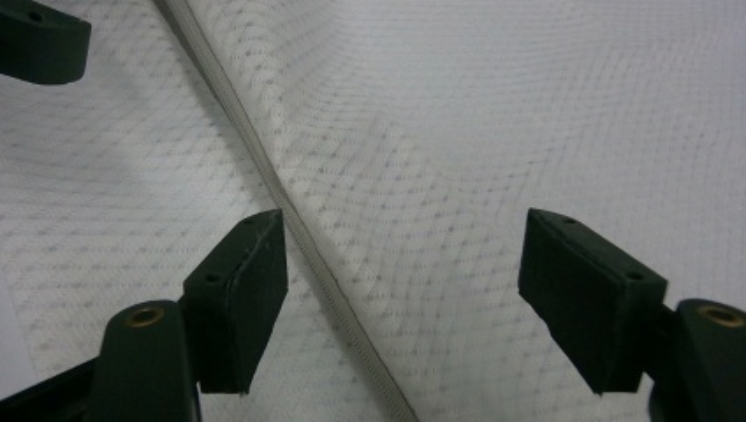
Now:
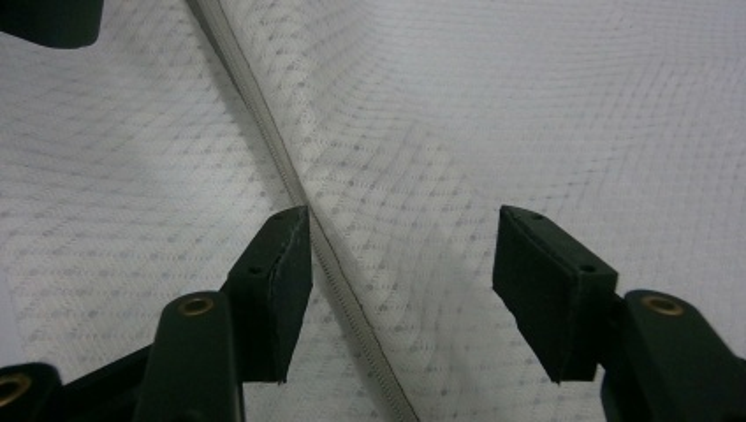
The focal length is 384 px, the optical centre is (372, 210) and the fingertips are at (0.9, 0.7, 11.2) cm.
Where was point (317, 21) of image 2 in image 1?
[282, 25]
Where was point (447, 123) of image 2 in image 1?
[412, 113]
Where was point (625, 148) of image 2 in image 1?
[581, 127]
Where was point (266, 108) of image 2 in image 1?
[241, 106]
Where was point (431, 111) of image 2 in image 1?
[397, 103]
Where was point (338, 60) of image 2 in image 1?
[305, 60]
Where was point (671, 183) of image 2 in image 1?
[625, 157]
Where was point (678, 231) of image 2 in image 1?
[633, 200]
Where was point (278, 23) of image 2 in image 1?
[245, 27]
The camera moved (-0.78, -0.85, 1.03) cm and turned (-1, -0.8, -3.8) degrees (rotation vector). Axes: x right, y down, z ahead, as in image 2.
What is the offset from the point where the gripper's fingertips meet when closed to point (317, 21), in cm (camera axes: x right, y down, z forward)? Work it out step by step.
In image 1: (282, 25)
Lens distortion: small
Without the rotation = (282, 25) rotated by (1, 0.8, 3.8) degrees = (300, 12)
Shift in x = 300 - 317 = -17 px
Pixels from centre = 300 - 372 = -72 px
Depth = (focal length * move right - pixels from centre * move ahead) / shift = (384 * (-0.78) - (-72) * 1.03) / (-17) = (-299.52 - (-74.16)) / (-17) = -225.36 / (-17) = 13.3 cm
Right of the camera = (x - centre x) * depth / focal length = (317 - 372) * 13.3 / 384 = -1.9 cm
Down from the camera = (y - centre y) * depth / focal length = (21 - 210) * 13.3 / 384 = -6.5 cm
From the fingertips = (right, down, depth) - fingertips = (-1.9, -6.5, 13.3) - (0.9, 0.7, 11.2) = (-2.8, -7.2, 2.1) cm
Would closing now pinch that exact spot? no
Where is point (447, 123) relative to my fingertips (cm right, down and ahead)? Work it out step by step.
In image 1: (412, 113)
Lens distortion: small
Without the rotation = (412, 113) rotated by (1, 0.8, 3.8) degrees = (424, 109)
Shift in x = 424 - 447 = -23 px
Pixels from centre = 424 - 372 = 52 px
Depth = (focal length * move right - pixels from centre * move ahead) / shift = (384 * (-0.78) - 52 * 1.03) / (-23) = (-299.52 - 53.56) / (-23) = -353.08 / (-23) = 15.4 cm
Right of the camera = (x - centre x) * depth / focal length = (447 - 372) * 15.4 / 384 = 3.0 cm
Down from the camera = (y - centre y) * depth / focal length = (123 - 210) * 15.4 / 384 = -3.5 cm
From the fingertips = (right, down, depth) - fingertips = (3.0, -3.5, 15.4) - (0.9, 0.7, 11.2) = (2.1, -4.2, 4.2) cm
Would closing now pinch that exact spot? no
